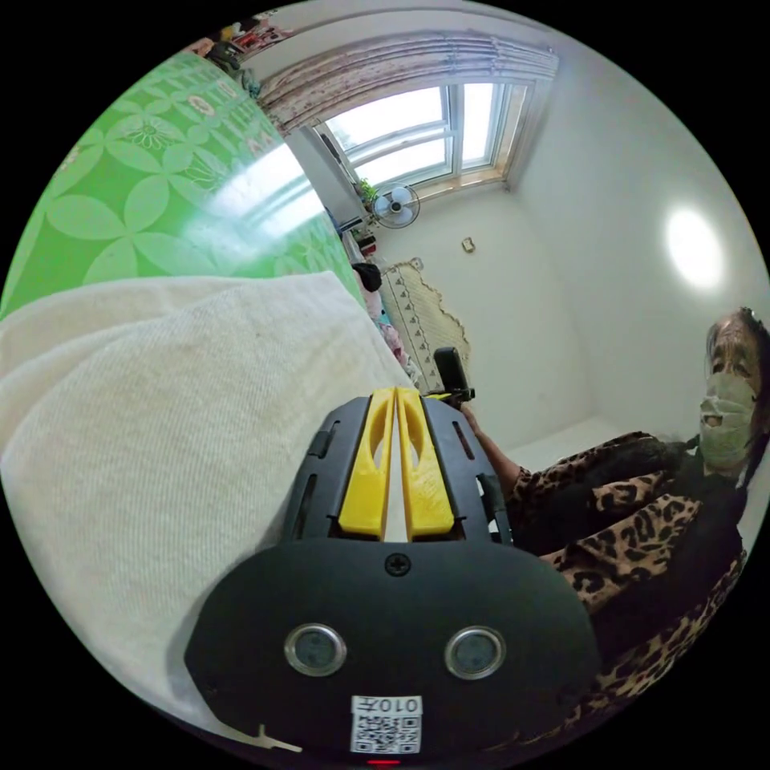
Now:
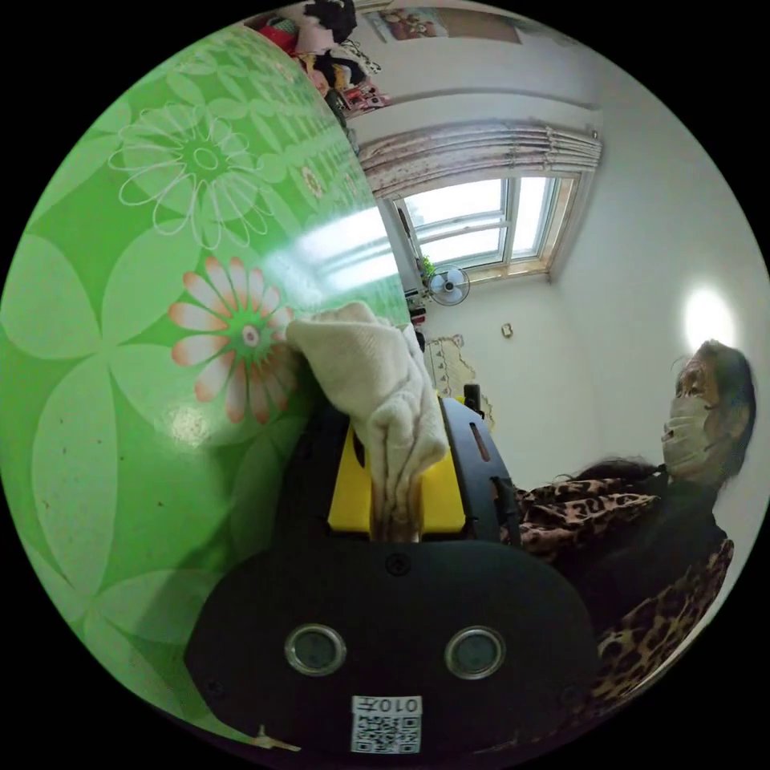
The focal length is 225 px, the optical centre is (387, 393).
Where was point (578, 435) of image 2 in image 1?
[558, 346]
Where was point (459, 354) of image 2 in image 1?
[420, 279]
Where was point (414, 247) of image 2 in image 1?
[347, 172]
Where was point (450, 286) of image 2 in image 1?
[397, 207]
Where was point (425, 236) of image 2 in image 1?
[358, 158]
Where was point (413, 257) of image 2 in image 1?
[349, 183]
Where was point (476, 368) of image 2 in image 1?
[441, 291]
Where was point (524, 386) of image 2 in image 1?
[495, 301]
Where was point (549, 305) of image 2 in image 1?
[511, 214]
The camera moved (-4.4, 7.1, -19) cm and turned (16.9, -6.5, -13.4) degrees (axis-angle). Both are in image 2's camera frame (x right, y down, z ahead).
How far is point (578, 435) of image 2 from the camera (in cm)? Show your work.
Same point in image 1: (558, 346)
Lens distortion: too large to triangulate
Estimated depth ≈ 246.4 cm
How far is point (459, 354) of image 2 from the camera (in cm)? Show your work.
Same point in image 1: (420, 279)
Lens distortion: too large to triangulate
Estimated depth ≈ 311.1 cm
